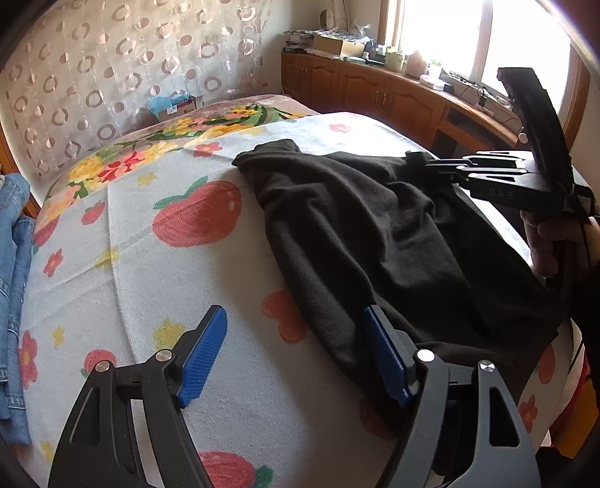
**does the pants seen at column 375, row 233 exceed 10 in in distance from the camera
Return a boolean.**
false

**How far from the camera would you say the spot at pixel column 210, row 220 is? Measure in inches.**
approx. 6.6 in

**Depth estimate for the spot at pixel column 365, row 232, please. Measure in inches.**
approx. 5.6 in

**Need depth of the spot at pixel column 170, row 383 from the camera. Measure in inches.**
approx. 2.4 in

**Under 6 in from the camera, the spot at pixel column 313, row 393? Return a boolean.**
true

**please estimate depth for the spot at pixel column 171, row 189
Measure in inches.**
approx. 7.6 in

